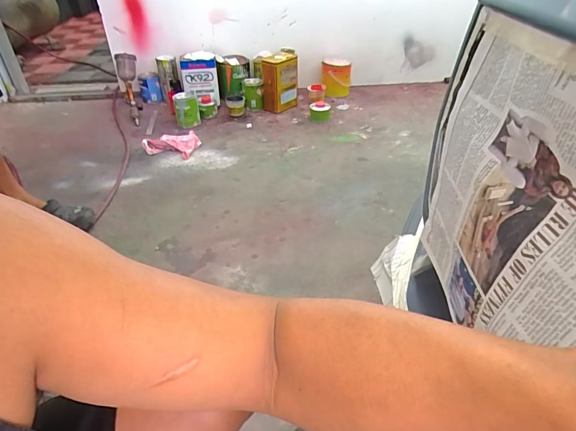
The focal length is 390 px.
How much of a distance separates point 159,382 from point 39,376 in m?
0.06

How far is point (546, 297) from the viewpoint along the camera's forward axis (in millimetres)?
297

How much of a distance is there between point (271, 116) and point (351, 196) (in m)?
0.75

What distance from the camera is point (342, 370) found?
0.768 feet

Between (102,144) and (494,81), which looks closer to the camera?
(494,81)

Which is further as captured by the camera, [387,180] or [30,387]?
[387,180]

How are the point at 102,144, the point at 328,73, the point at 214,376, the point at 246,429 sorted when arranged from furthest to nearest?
the point at 328,73
the point at 102,144
the point at 246,429
the point at 214,376

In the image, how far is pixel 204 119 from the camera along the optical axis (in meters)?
1.85

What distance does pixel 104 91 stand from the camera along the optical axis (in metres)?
2.14

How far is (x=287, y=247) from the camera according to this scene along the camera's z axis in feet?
3.73

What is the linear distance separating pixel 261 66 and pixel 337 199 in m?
0.93

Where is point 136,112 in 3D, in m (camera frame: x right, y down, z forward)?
(-0.721, -0.491, 1.855)

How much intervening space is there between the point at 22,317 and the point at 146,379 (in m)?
0.07

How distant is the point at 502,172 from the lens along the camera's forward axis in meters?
0.36

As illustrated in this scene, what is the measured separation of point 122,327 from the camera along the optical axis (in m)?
0.21

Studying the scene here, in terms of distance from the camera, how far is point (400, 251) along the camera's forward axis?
83.2 centimetres

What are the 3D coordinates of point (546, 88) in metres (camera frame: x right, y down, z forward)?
(0.204, -0.101, 0.309)

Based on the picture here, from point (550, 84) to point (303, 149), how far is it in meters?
1.30

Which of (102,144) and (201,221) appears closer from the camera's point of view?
(201,221)

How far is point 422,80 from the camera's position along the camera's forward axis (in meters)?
2.21

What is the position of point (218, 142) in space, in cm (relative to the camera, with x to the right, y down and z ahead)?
(-29.4, -31.0, 165.0)

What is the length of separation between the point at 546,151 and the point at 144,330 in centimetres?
32.4

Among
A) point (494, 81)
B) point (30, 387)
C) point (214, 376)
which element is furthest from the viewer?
point (494, 81)
